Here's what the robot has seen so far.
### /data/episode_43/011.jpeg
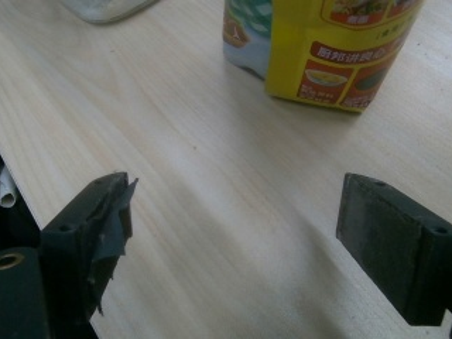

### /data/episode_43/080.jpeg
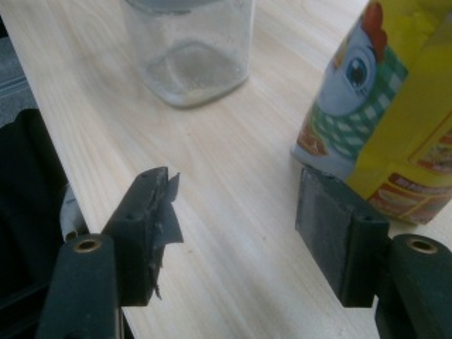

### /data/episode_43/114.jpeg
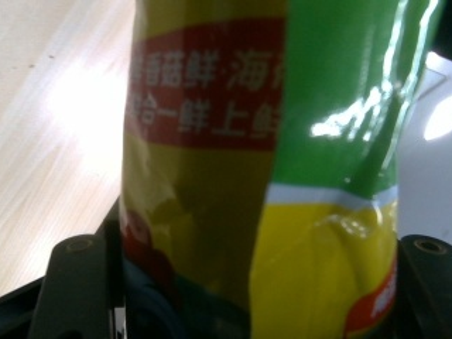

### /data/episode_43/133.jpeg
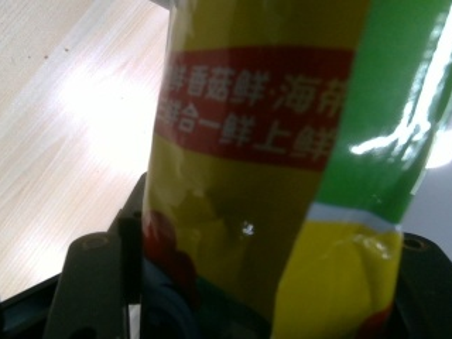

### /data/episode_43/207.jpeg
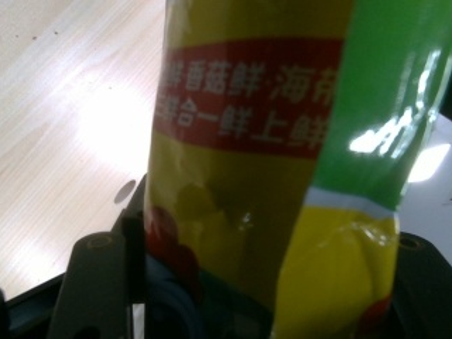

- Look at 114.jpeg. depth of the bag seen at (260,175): 54mm
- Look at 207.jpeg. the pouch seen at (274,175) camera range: 54mm
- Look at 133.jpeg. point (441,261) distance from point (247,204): 51mm
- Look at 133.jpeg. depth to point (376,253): 61mm
